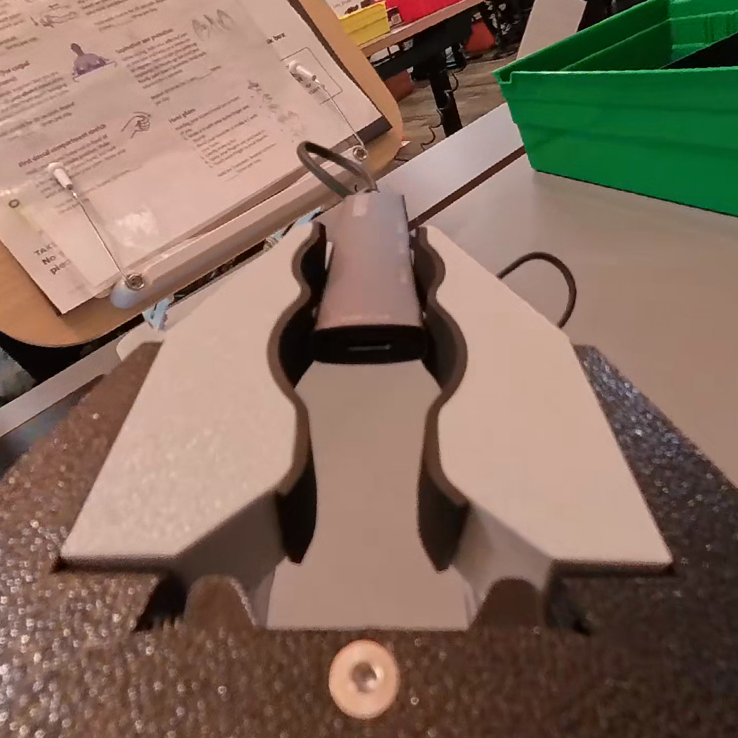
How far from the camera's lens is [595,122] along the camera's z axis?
41.3 cm

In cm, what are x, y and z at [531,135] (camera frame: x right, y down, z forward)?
(15.3, -22.4, 50.4)

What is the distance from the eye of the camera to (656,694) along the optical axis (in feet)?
0.176

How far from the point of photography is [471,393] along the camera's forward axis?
0.087 metres

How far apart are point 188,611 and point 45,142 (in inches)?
14.87

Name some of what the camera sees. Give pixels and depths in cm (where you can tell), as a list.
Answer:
- green bin (716, 143): 33.1 cm
- short looped grey cable (337, 168)
- grey table (716, 419): 25.0 cm
- grey adapter (366, 300): 10.8 cm

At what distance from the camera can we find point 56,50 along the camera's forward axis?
0.351 metres

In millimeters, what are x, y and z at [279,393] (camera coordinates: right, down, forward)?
(-13, 3, 87)

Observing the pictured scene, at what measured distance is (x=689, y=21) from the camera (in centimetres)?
50.6

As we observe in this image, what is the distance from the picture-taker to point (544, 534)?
0.070 metres

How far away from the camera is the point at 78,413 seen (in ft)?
0.274

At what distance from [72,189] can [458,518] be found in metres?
0.352

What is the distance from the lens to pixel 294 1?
427 millimetres
